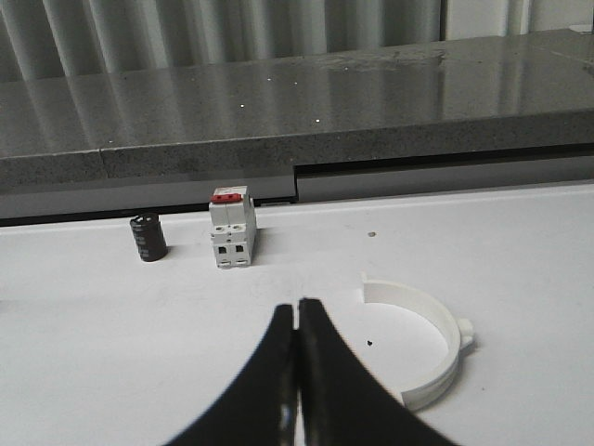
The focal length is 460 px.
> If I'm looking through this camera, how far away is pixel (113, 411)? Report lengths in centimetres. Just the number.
32.7
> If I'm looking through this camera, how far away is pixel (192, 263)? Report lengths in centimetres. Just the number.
48.9
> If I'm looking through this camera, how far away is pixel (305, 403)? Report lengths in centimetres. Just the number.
9.3
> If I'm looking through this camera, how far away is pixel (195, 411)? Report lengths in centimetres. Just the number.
32.0
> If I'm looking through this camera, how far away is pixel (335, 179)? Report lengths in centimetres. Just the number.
57.7
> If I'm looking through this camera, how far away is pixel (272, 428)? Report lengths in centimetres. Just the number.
6.4
